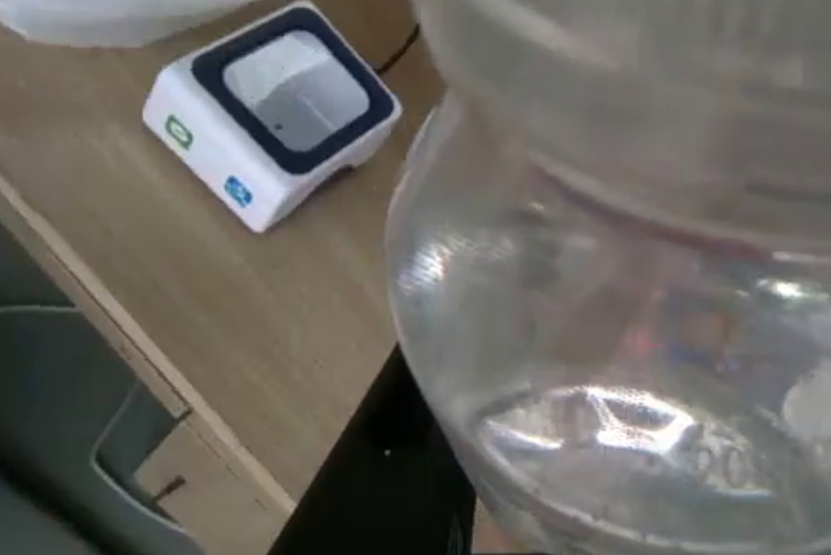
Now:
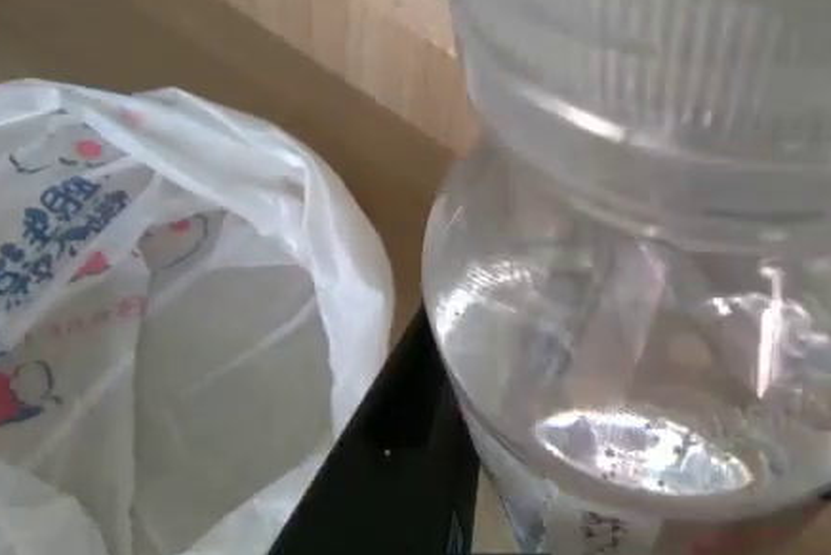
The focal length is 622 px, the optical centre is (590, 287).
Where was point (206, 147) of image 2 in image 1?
out of view
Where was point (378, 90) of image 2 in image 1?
out of view
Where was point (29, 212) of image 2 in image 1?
out of view
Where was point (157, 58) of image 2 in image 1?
out of view
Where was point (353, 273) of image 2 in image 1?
out of view
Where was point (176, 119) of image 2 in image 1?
out of view
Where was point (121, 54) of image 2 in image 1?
out of view
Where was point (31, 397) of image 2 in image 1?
out of view
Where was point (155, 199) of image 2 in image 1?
out of view
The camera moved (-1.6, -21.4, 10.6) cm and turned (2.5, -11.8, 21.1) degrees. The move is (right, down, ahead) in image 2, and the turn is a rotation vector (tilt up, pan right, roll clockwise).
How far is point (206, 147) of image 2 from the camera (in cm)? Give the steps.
Match in image 1: out of view, so can't triangulate
Estimated depth ≈ 37.1 cm
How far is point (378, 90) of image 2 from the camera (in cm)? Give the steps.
Match in image 1: out of view, so can't triangulate
Estimated depth ≈ 52.2 cm
